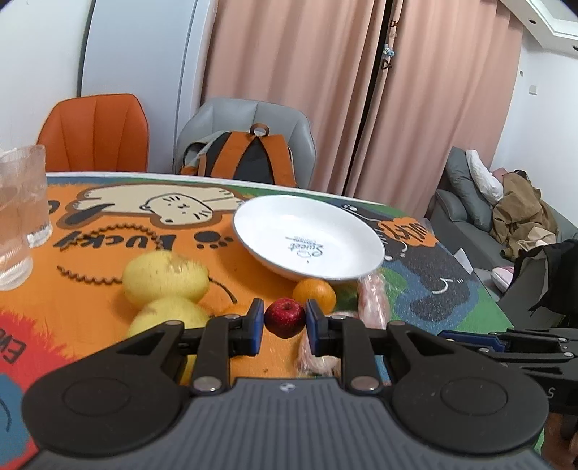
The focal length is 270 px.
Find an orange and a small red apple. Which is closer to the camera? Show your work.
Orange: pixel (310, 287), depth ≈ 25.9 cm
Small red apple: pixel (285, 313), depth ≈ 13.0 cm
Compare the depths: 13.0 < 25.9
Answer: small red apple
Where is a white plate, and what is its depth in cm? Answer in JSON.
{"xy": [300, 237], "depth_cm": 40.0}
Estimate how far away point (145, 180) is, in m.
0.488
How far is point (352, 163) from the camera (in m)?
1.704
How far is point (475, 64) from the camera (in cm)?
137.4
